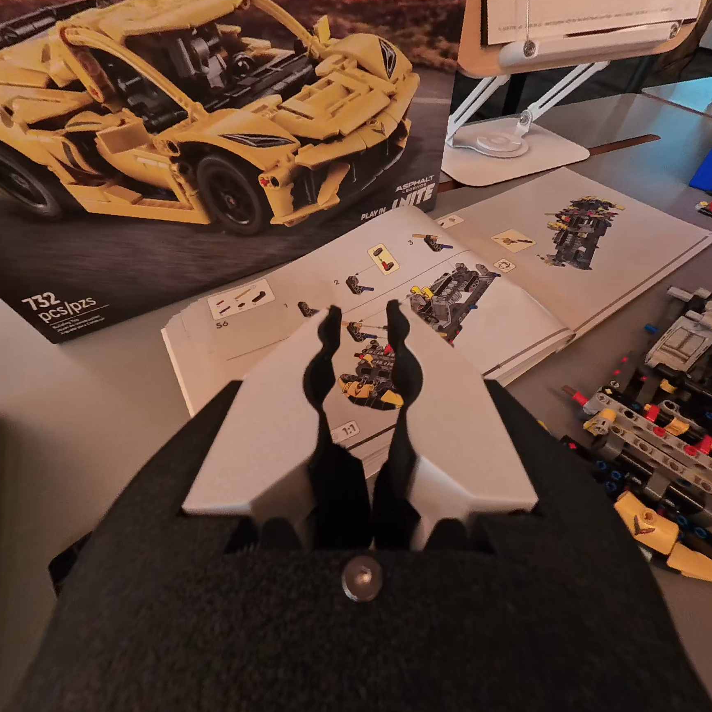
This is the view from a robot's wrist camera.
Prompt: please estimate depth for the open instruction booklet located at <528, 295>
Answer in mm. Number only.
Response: 262

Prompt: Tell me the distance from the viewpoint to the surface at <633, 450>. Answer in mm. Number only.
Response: 190

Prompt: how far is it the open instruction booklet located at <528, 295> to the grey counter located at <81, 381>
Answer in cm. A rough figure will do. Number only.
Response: 35

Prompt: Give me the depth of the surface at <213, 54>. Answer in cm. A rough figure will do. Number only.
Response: 20

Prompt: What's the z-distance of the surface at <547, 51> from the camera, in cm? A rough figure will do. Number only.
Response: 29

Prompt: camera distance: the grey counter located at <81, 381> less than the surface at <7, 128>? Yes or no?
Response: no

